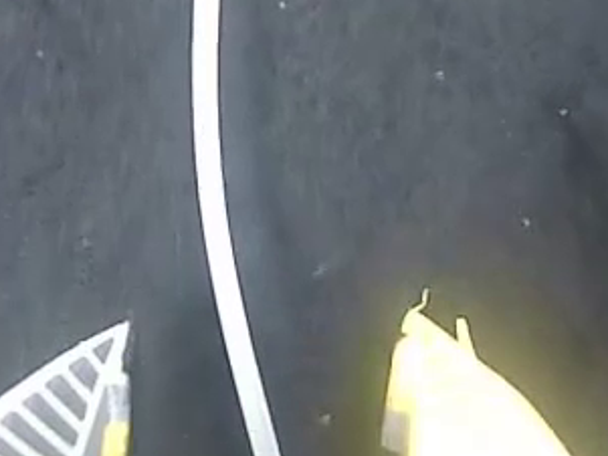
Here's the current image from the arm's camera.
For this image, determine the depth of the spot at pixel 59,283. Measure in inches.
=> Looks like 5.1 in.
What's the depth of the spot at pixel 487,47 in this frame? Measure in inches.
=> 5.0 in.
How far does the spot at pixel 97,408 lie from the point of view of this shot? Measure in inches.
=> 4.3 in.
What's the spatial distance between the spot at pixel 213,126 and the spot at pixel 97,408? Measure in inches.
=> Somewhere around 1.7 in.
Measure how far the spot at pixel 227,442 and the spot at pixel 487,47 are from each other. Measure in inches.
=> That's roughly 2.6 in.
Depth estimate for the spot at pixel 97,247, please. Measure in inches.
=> The camera is 5.1 in from the spot at pixel 97,247.
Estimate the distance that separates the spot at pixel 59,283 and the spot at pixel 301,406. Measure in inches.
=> 1.5 in
